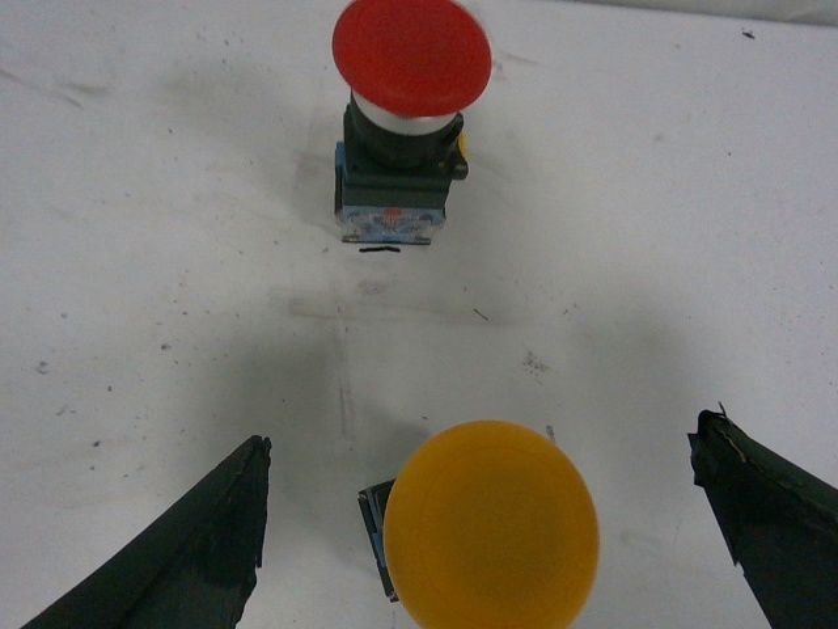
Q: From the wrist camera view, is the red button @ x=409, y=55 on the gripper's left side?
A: yes
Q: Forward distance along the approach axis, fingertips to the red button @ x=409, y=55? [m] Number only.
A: 0.060
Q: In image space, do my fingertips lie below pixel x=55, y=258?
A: yes
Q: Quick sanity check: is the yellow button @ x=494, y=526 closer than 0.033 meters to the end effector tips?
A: yes
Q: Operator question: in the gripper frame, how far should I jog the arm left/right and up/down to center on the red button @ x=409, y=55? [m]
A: left: 0.011, up: 0.063
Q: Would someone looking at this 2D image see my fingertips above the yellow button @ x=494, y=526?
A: yes
